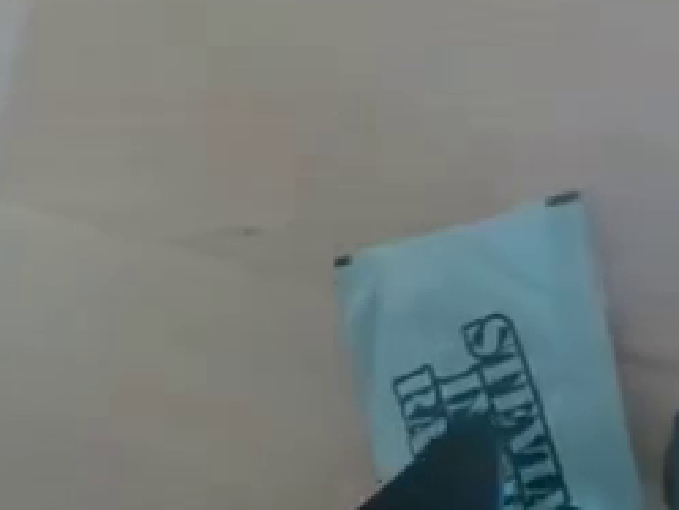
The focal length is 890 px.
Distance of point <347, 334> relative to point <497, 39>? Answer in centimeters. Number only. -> 4.2
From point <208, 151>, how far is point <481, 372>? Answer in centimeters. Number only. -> 4.8
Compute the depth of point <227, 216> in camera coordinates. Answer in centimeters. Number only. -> 12.3
